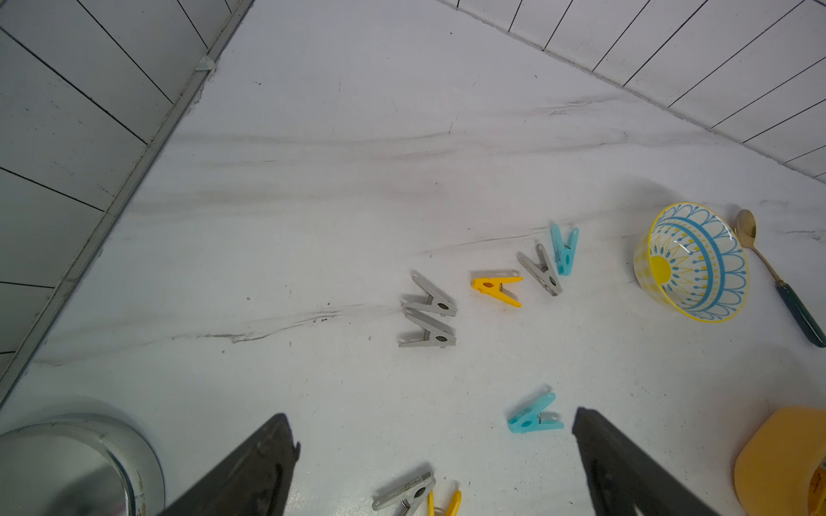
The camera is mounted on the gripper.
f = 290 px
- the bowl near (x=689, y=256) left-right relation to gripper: right
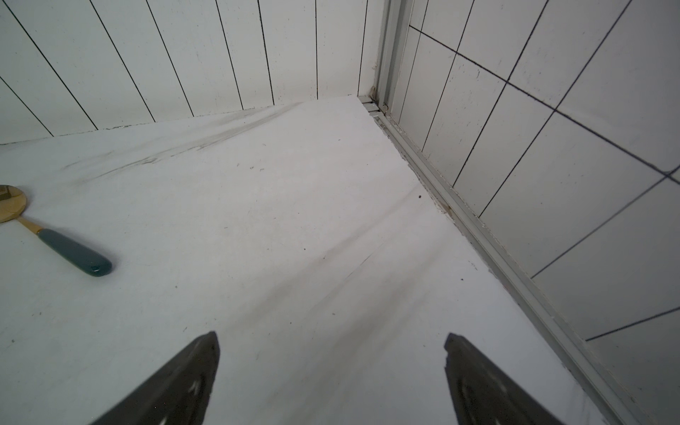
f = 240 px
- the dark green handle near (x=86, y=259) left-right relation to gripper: left
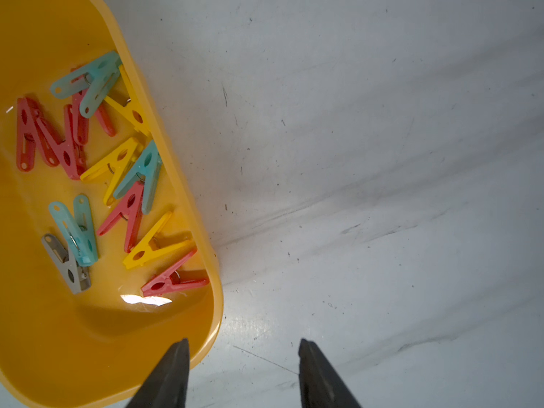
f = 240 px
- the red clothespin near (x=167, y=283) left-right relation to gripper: left
